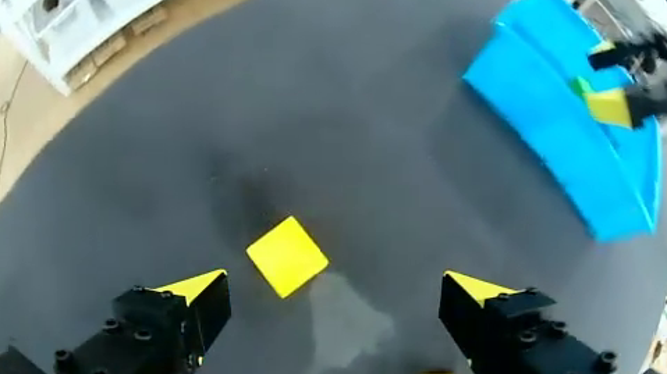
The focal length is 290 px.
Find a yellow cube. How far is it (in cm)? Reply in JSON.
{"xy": [287, 256], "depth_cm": 14.0}
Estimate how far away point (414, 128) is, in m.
0.207
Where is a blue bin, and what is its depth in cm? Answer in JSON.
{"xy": [545, 107], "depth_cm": 17.9}
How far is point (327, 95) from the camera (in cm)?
20.7
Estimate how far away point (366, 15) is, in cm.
24.2
